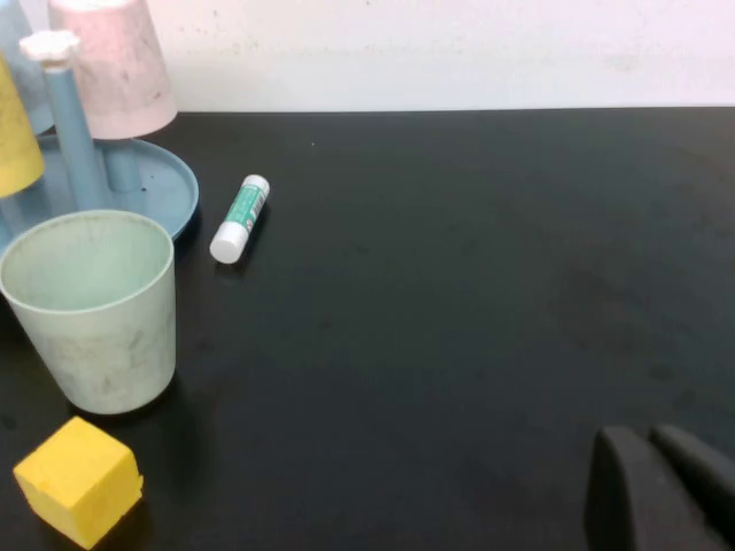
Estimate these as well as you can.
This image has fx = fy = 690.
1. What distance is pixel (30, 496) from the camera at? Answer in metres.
Pixel (30, 496) sits about 0.290 metres away.
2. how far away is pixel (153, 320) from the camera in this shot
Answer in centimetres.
Depth: 31.8 centimetres.
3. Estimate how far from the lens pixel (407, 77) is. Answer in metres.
Approximately 0.626 metres.
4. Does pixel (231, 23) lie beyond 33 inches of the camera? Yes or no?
no
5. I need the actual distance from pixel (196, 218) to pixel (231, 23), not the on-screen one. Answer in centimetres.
20.4 centimetres or so.
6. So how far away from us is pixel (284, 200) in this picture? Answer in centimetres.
The camera is 49.8 centimetres from pixel (284, 200).
